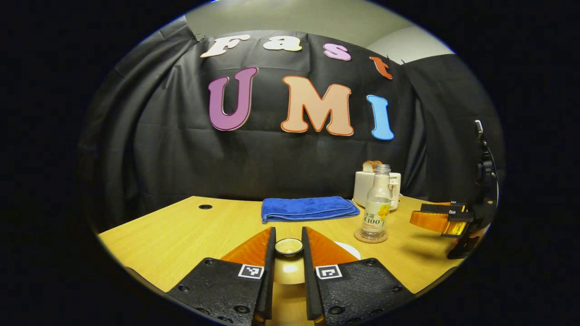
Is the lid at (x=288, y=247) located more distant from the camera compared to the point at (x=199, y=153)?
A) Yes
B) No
B
